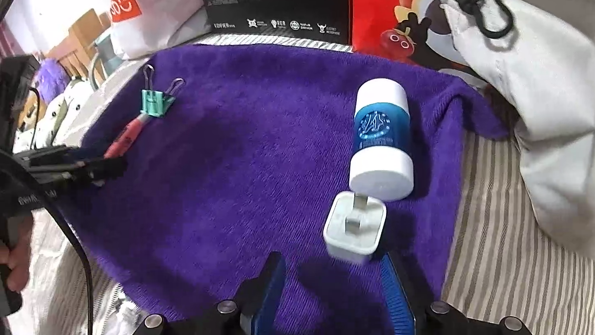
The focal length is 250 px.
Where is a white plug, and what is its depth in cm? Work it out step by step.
Pixel: (356, 219)
Endpoints: (326, 220), (380, 235)
Size in the image = √((380 - 326)² + (235 - 220)²) = 56 px
True size ≈ 2.7 cm
Depth = focal length · true size / size in the image = 250 · 2.7 / 56 = 12.1 cm
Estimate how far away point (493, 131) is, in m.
0.171
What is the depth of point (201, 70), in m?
0.216
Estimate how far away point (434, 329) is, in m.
0.068
